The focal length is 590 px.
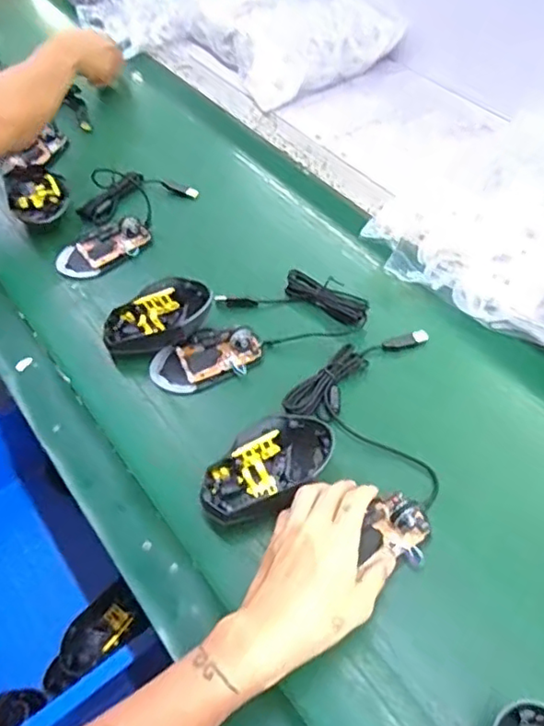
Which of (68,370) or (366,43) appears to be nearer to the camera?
(68,370)

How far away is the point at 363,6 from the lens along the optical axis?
2.887ft

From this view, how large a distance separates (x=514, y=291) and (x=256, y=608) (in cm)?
41.0

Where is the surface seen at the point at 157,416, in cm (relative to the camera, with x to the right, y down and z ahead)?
(-11.0, 5.1, 57.9)

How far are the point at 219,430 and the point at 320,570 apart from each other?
0.19 meters

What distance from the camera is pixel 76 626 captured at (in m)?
0.71

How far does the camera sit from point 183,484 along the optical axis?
20.97 inches

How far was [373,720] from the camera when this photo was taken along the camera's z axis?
418 millimetres

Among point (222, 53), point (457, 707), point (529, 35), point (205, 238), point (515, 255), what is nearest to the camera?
point (457, 707)

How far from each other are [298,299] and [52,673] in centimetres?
53.4

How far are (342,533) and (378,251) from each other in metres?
0.37

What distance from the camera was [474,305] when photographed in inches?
24.42

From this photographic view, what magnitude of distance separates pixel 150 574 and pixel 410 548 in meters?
0.21

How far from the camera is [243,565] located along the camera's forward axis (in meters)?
0.49

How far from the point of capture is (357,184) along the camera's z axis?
2.486ft

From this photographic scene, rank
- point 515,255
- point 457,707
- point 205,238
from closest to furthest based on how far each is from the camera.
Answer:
point 457,707 < point 515,255 < point 205,238

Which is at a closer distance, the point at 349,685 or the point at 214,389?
the point at 349,685

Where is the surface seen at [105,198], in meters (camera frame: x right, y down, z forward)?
(-0.205, -0.204, 0.741)

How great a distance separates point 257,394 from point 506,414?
243mm

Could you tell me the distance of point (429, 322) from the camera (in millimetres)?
620

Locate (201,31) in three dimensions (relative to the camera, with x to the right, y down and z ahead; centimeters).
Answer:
(-10.9, -51.4, 91.8)

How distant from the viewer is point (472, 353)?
1.962ft

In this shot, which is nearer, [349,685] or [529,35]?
[349,685]
